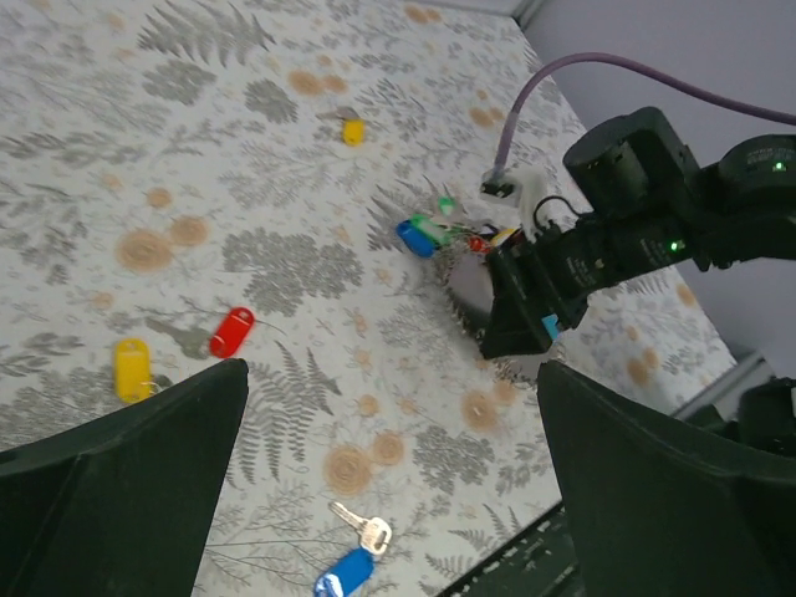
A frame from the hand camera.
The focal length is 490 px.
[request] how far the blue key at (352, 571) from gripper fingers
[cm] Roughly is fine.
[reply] 26 centimetres
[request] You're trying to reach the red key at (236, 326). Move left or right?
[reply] Left
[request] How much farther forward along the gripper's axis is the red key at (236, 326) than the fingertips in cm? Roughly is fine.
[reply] 15 centimetres
